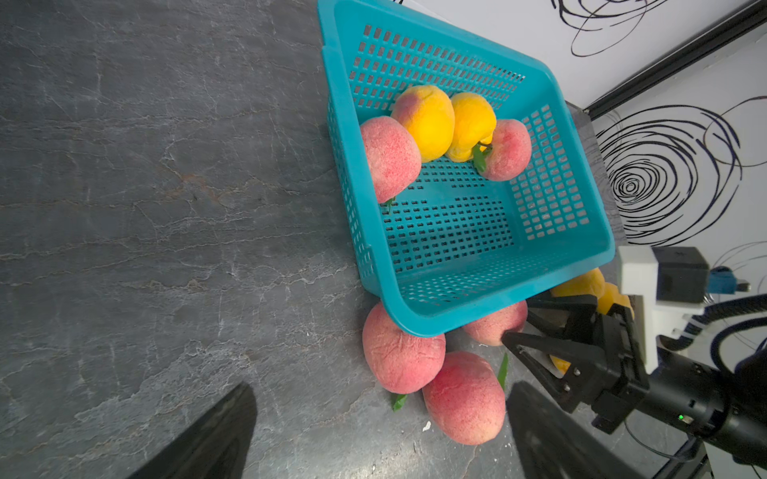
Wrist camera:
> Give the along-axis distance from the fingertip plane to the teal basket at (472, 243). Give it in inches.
10.4 in
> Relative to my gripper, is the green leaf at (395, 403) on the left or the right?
right
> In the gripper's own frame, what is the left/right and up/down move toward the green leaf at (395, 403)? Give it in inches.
right: 0.6 in and down: 6.2 in
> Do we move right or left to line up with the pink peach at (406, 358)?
right
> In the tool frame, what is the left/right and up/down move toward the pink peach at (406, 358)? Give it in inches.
right: 0.8 in and down: 3.3 in
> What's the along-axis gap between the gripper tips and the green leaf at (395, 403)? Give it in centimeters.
10.3 cm
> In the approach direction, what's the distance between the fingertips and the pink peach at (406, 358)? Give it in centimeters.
8.8 cm
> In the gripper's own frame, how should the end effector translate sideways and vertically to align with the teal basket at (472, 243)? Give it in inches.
right: 4.9 in and down: 3.1 in
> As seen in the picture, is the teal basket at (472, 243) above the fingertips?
yes
